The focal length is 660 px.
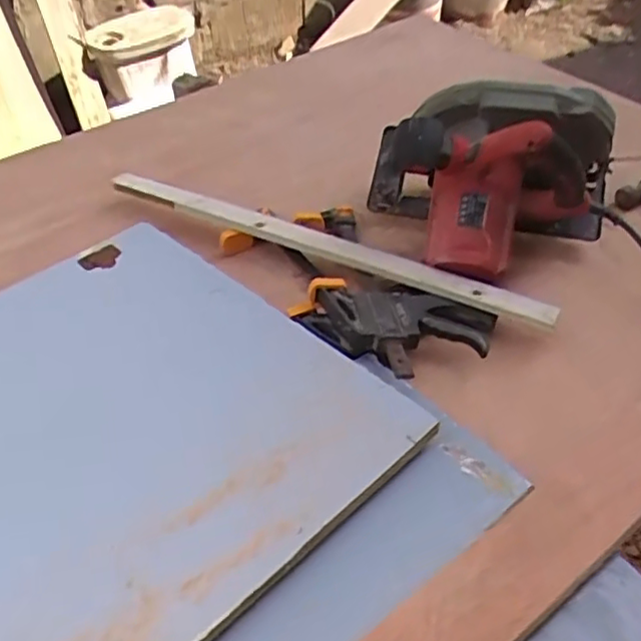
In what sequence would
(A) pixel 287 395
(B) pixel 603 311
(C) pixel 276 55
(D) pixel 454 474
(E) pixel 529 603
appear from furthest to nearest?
(C) pixel 276 55 → (A) pixel 287 395 → (B) pixel 603 311 → (D) pixel 454 474 → (E) pixel 529 603

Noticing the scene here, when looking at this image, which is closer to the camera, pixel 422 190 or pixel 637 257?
pixel 637 257

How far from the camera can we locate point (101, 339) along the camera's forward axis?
30.97 inches

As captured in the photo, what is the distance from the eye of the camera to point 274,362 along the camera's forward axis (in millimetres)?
817

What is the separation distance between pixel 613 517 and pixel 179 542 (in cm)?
34.1

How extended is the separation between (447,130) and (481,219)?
4.15 inches

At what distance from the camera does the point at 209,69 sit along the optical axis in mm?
1980

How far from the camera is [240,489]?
55.9 cm

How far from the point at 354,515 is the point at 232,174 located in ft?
1.835

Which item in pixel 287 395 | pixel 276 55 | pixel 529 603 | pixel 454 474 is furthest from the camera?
pixel 276 55

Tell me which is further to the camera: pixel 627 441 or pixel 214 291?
pixel 214 291

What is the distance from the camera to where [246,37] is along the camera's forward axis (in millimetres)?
1911

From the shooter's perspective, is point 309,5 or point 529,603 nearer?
point 529,603

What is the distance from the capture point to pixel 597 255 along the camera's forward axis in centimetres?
79.8

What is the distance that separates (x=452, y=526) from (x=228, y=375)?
359mm

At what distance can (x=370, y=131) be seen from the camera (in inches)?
39.91

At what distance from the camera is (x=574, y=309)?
2.440 ft

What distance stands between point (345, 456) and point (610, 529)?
0.706ft

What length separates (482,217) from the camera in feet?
2.428

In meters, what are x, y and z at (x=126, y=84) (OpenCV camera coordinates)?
(-0.520, -0.633, 1.782)

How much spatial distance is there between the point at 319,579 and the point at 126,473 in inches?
15.13

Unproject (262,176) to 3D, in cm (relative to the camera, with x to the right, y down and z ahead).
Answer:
(-8.2, -20.4, 94.3)

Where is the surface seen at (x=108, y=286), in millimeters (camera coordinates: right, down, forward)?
(-248, -39, 778)
